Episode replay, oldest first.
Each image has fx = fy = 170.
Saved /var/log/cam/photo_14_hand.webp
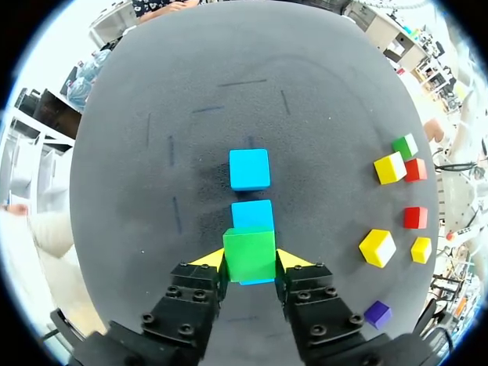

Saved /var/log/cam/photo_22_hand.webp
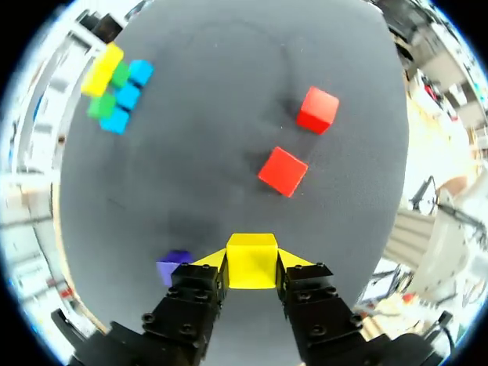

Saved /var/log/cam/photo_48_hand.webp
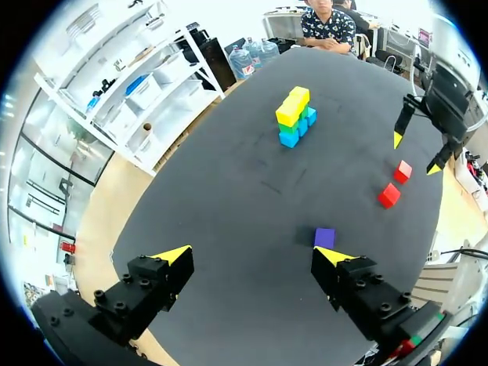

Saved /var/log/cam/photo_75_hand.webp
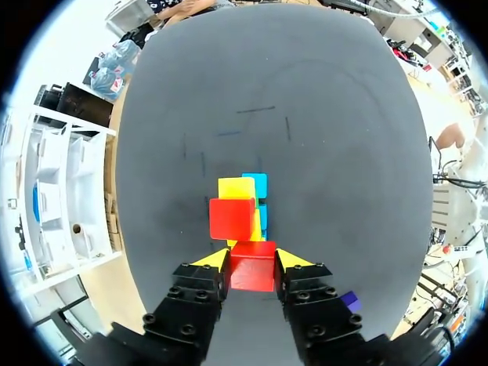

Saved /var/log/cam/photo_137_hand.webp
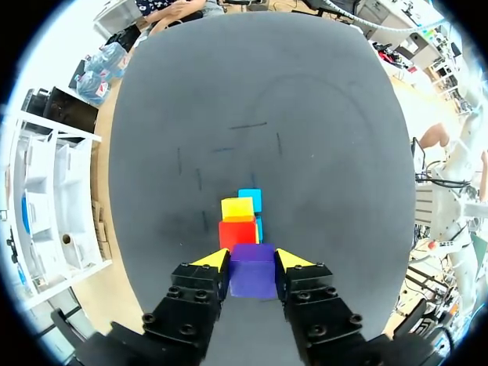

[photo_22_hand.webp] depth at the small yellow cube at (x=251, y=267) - 9.2 cm
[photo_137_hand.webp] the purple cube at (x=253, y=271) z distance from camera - 9.1 cm
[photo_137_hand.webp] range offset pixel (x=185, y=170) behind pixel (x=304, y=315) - 21.0 cm
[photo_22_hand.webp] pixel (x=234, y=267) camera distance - 9.3 cm
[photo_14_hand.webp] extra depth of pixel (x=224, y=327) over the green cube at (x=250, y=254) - 4.0 cm
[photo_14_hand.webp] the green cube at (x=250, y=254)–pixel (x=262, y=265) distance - 1.0 cm
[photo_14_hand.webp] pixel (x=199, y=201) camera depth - 15.3 cm
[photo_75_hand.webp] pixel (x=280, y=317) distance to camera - 21.7 cm
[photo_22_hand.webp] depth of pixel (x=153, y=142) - 17.4 cm
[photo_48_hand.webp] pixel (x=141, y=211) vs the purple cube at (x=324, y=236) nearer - the purple cube at (x=324, y=236)
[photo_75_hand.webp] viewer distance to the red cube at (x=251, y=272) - 10.1 cm
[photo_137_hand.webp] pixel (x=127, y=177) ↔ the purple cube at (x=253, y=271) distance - 29.3 cm
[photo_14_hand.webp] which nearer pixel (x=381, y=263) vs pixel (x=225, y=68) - pixel (x=381, y=263)
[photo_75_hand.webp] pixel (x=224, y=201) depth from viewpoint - 11.5 cm
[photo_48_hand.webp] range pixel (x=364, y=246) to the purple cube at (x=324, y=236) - 8.5 cm
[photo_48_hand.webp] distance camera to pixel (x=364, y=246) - 20.8 cm
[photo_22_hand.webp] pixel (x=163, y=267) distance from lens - 14.1 cm
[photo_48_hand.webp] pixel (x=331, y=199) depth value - 26.3 cm
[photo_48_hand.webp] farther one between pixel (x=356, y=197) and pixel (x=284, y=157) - pixel (x=284, y=157)
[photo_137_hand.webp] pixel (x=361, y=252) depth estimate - 23.3 cm
